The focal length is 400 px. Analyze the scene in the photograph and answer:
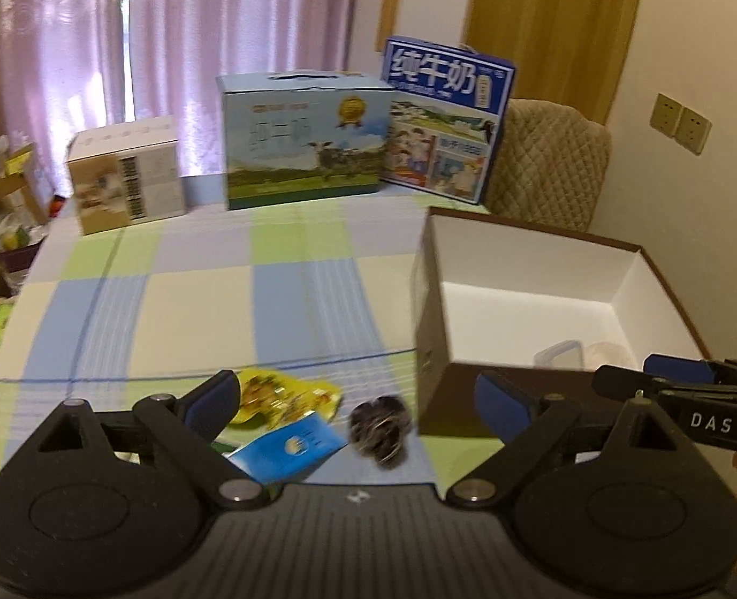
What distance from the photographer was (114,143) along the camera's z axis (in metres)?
0.478

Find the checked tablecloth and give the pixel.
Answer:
(198, 302)

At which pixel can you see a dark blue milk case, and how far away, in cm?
(445, 120), 64.6 cm

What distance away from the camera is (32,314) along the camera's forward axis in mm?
390

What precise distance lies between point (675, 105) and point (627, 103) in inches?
6.18

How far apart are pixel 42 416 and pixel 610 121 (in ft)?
4.248

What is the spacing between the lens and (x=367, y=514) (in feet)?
0.186

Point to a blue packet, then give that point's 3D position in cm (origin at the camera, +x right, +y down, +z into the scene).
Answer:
(289, 447), at (-6.7, 12.9, 32.6)

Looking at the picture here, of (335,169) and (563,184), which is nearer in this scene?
(335,169)

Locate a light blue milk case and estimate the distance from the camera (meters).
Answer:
(305, 142), 0.588 meters

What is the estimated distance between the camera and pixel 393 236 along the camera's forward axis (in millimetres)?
627

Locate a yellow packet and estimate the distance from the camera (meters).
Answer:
(284, 393), 0.384 meters

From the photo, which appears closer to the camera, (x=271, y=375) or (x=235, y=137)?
(x=271, y=375)

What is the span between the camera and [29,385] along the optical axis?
32.2cm

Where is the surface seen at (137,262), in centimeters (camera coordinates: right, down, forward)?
(-32.7, -5.0, 49.7)

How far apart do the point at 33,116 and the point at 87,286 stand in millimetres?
1304

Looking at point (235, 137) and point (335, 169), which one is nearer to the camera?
point (235, 137)

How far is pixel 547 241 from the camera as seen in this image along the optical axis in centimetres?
49.8

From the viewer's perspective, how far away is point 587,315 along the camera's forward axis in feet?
1.784

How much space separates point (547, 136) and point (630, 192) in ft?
0.973

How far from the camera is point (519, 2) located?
0.601 meters

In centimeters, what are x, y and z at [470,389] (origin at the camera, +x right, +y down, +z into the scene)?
(8.5, 7.5, 32.0)

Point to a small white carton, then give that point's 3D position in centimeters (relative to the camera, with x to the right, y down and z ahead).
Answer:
[126,174], at (-35.8, -18.2, 49.2)
